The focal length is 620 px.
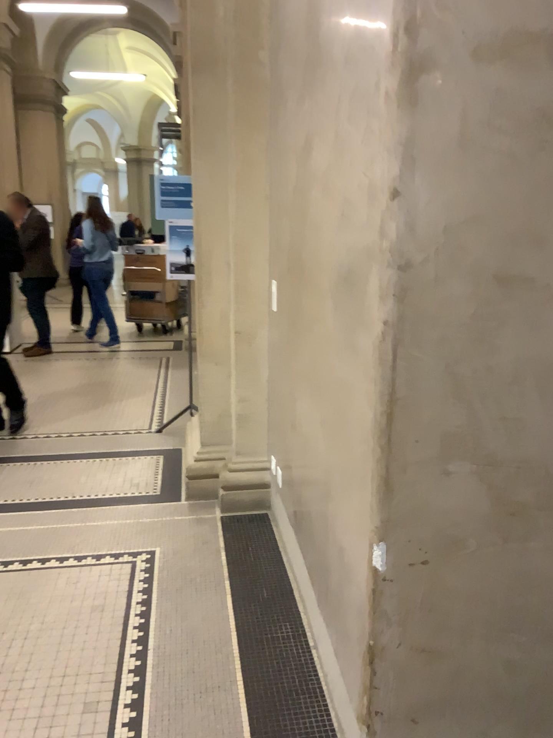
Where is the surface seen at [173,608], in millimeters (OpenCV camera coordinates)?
(-415, 955, 2445)

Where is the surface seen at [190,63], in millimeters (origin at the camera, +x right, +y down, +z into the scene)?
(-428, -1481, 3018)

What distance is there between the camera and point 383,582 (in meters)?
1.49

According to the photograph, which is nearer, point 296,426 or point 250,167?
point 296,426

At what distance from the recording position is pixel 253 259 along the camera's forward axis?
3.11 m

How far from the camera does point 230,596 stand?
2.52 m

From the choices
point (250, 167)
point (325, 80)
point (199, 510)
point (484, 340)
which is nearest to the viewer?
point (484, 340)

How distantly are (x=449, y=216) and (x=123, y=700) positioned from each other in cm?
176

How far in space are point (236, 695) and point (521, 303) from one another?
1.53 m

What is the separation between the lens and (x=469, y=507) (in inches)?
56.0

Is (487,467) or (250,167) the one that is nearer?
(487,467)

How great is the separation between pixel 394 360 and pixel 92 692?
4.99 ft

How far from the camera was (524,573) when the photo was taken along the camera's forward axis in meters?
1.45

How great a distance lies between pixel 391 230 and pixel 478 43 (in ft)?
1.27

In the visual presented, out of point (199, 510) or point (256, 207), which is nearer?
point (256, 207)

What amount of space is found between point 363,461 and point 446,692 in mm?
615

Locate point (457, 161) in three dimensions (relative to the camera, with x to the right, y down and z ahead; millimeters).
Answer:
(367, -418, 1258)

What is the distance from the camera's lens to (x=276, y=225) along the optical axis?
267cm

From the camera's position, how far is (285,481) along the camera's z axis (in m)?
2.72

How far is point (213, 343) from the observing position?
10.7 feet

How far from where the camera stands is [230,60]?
291 centimetres

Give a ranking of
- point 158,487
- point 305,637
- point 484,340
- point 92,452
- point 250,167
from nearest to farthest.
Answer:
point 484,340 < point 305,637 < point 250,167 < point 158,487 < point 92,452

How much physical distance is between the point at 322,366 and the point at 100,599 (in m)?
1.38
